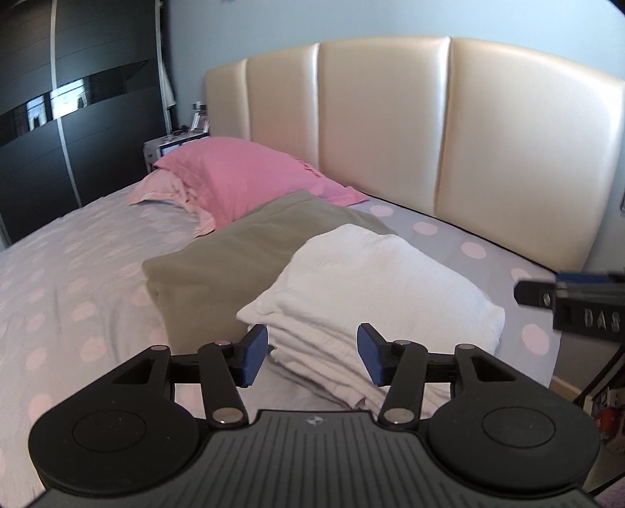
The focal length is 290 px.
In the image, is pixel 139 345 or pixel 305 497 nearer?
pixel 305 497

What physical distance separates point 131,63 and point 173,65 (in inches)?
14.64

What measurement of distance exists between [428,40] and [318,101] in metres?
0.447

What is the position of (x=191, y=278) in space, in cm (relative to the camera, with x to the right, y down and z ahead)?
(-21.8, 2.9, 48.8)

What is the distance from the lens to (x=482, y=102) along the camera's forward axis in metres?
0.534

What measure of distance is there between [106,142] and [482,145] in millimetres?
2372

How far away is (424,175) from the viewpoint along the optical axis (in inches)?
29.49

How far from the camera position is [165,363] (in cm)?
8.1

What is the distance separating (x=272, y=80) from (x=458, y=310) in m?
1.068

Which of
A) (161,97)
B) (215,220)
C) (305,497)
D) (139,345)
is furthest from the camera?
(161,97)

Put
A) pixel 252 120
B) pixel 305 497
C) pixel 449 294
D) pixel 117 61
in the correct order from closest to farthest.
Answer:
pixel 305 497, pixel 449 294, pixel 252 120, pixel 117 61

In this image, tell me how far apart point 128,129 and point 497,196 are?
2.399 meters

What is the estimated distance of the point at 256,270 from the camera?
1.697 ft

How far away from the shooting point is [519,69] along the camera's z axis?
1.389 ft

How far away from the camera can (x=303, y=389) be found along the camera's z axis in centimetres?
38.3

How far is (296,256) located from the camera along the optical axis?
1.383ft

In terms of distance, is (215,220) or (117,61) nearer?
(215,220)

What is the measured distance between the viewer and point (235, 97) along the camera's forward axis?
120.0 centimetres

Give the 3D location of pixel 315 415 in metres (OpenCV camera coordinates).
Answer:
(0.000, 0.036, 0.061)

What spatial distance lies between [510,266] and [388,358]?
2.174 feet

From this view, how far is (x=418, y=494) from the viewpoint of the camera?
3.7 cm

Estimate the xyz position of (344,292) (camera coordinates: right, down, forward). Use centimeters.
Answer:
(3.8, 3.8, 36.5)

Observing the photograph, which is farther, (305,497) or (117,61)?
(117,61)
